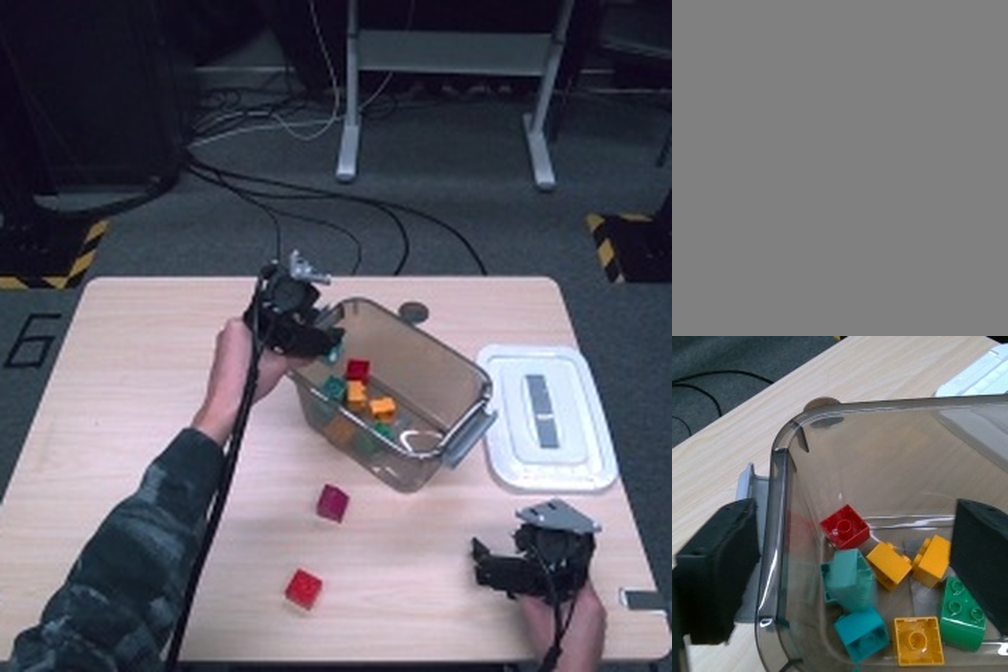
The camera depth at the grey clip at 749,485 is 17.6 cm.
Taking depth into account, the spot at 921,532 and the grey clip at 749,485 are 17.3 cm apart.
Along the camera's viewing axis, the spot at 779,643 is 12.7 cm out.
Along the camera's viewing axis, the spot at 725,354 is 140.5 cm out.
The spot at 898,357 is at a depth of 40.7 cm.
Comparing the spot at 695,480 and the spot at 933,423, the more distant object is the spot at 695,480.
The spot at 898,357 and the spot at 836,619 are 34.0 cm apart.
